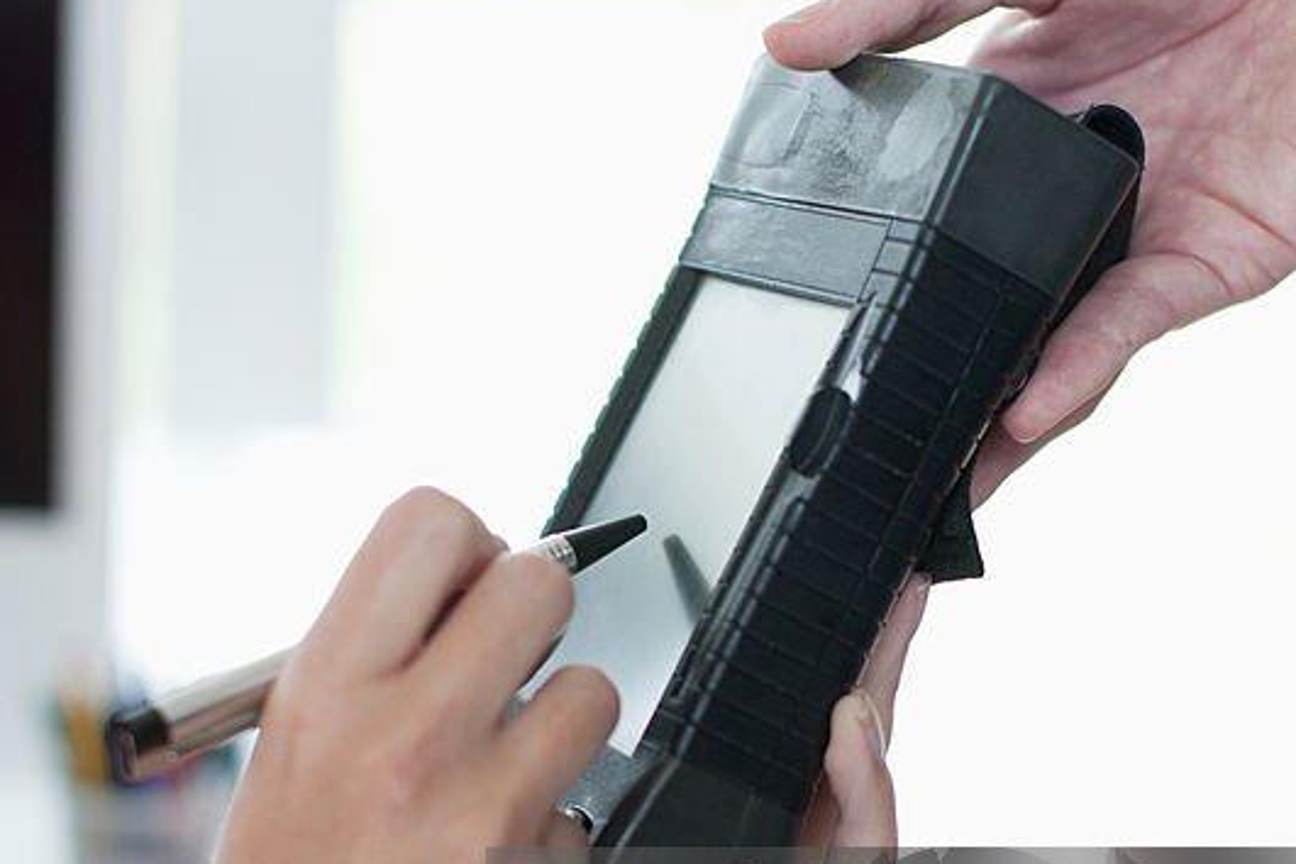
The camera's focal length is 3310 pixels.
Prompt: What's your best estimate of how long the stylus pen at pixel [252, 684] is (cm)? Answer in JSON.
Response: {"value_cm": 12.7}

